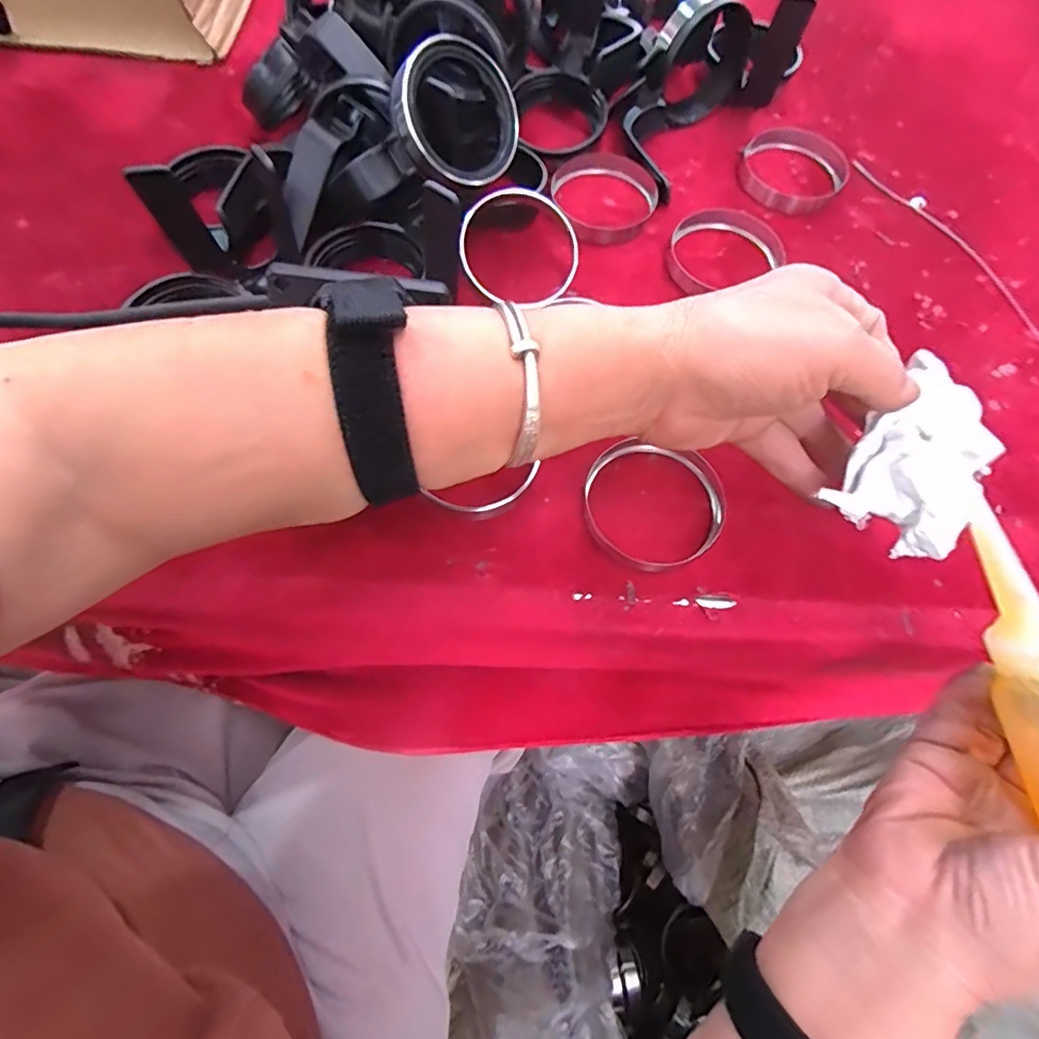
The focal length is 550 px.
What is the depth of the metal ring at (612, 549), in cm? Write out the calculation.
Opposite edges: (582, 505), (725, 505)
Physical size ≈ 7.4 cm
Size in the image = 725 − 582 = 143 px
Distance = focal length × physical size / size in the image = 550 × 7.4 / 143 = 28.5 cm
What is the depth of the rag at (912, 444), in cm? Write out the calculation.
Opposite edges: (948, 370), (847, 521)
Physical size ≈ 7.2 cm
Size in the image = √((948 − 847)² + (521 − 370)²) = 182 px
Distance = focal length × physical size / size in the image = 550 × 7.2 / 182 = 21.8 cm
